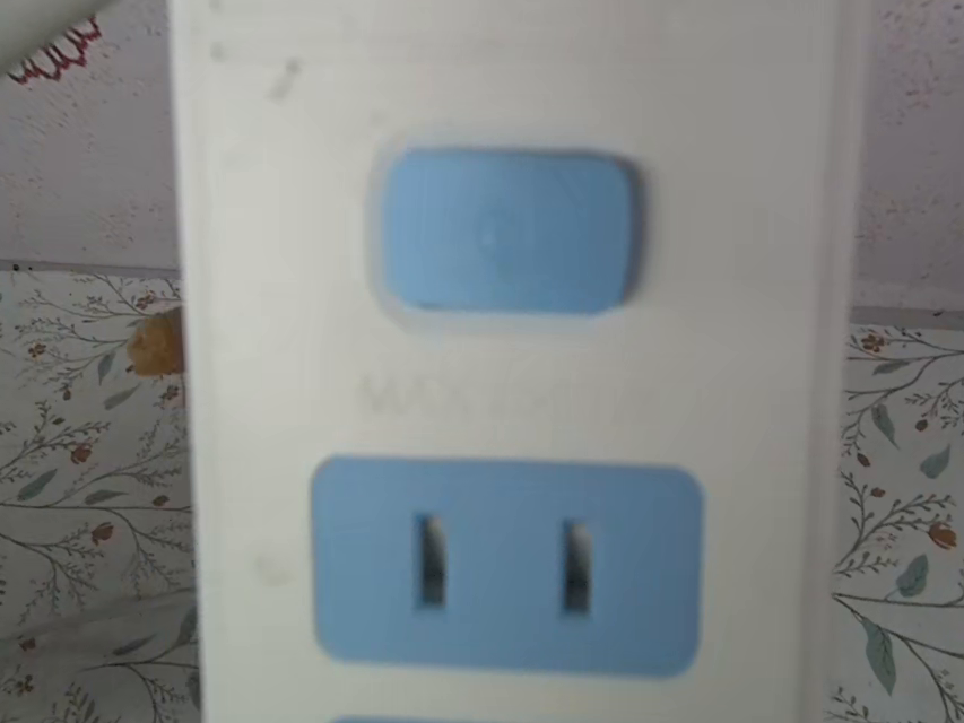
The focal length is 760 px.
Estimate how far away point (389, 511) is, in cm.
6.2
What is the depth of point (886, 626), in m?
0.452
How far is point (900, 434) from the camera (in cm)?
53.0
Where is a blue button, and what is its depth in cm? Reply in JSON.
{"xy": [504, 227], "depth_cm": 5.8}
